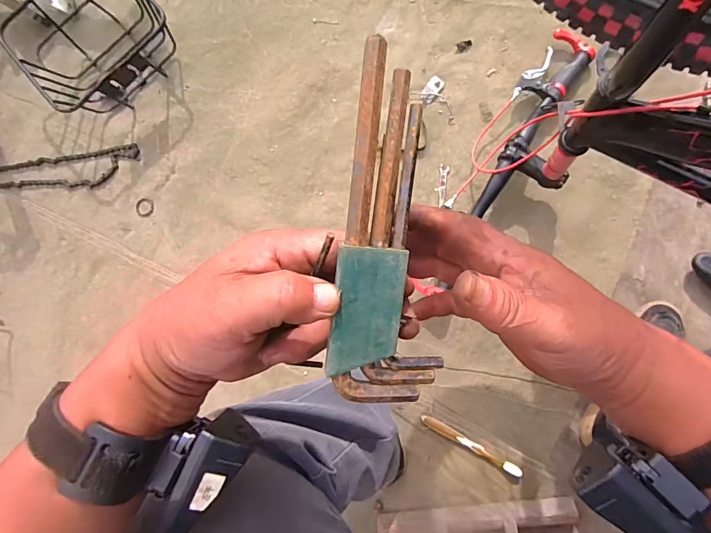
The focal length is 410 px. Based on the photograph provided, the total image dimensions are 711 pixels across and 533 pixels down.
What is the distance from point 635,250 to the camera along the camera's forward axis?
0.694 meters

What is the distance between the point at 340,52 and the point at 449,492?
2.763 feet

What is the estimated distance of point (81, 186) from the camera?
84.4 centimetres

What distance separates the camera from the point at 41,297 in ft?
2.795

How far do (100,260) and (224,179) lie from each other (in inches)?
11.33

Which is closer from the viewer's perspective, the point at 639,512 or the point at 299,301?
the point at 299,301

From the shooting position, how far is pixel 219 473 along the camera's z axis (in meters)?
0.249

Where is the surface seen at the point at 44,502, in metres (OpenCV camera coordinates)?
(-0.152, 0.115, 0.219)

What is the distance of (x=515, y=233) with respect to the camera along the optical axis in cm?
73.2

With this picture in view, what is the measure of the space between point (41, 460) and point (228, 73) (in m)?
0.779

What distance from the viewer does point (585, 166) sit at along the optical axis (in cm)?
71.4

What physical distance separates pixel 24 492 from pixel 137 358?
0.081 meters

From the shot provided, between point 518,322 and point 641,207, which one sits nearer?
point 518,322

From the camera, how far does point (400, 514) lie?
71.9cm

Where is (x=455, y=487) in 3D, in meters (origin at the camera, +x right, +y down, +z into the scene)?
(0.174, 0.377, 0.712)

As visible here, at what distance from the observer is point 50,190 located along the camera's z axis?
2.798ft

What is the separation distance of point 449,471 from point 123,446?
62.7 cm

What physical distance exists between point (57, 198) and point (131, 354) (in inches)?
31.36

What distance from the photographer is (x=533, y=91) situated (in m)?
0.712

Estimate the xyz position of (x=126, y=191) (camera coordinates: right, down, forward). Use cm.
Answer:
(-45.2, -15.2, 84.0)

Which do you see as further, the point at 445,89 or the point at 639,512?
the point at 445,89

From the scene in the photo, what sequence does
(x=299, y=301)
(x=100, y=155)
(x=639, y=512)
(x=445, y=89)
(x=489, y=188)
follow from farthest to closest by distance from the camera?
(x=100, y=155), (x=445, y=89), (x=489, y=188), (x=639, y=512), (x=299, y=301)

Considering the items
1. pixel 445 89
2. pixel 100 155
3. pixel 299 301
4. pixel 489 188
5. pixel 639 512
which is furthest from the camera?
pixel 100 155
